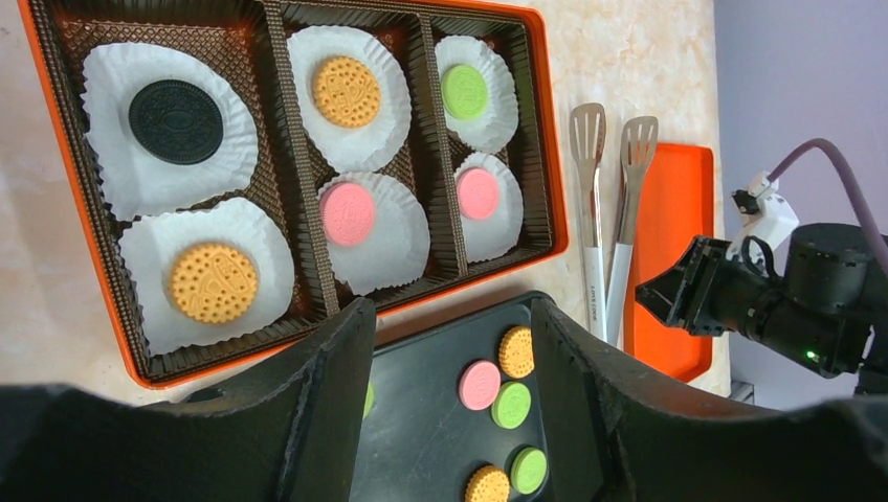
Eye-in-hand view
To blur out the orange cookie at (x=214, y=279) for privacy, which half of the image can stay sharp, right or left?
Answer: Right.
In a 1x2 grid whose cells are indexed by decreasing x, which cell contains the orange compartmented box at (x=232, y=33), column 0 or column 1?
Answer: Column 1.
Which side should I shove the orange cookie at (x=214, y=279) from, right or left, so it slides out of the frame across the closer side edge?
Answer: Right.
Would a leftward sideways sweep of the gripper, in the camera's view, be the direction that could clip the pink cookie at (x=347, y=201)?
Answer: Yes.
